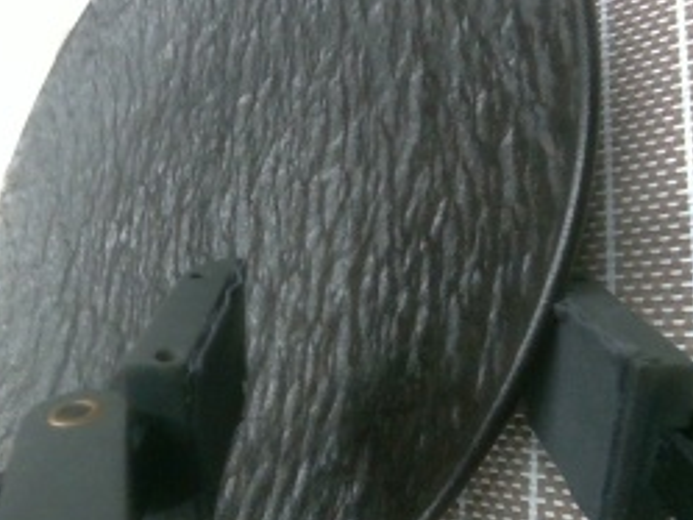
Q1. closest to cam between point (x=494, y=296) and point (x=87, y=290)?
A1. Point (x=494, y=296).

Q2. How far away from the viewer does point (x=485, y=137) sit (centimetres)?
A2. About 10.8 cm.

Q3. Does point (x=438, y=379) or point (x=221, y=76) sit farther from the camera?
A3. Point (x=221, y=76).

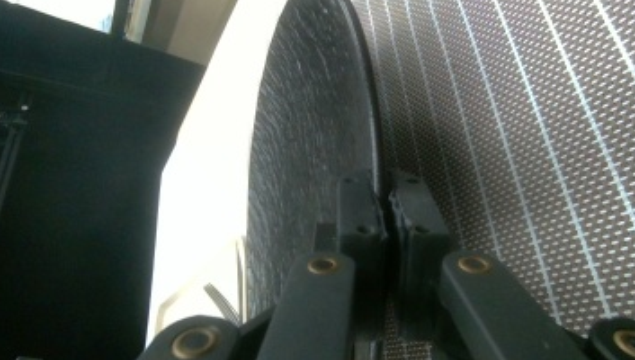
Q4. closest to cam between point (x=159, y=222) and point (x=121, y=351)?
A4. Point (x=159, y=222).

Q5. How far away from the viewer does point (x=427, y=297) sit (centimetres)?
A5. About 7.8 cm.

Q6. Does point (x=529, y=9) or point (x=398, y=353) sit farther from the camera?
A6. Point (x=398, y=353).

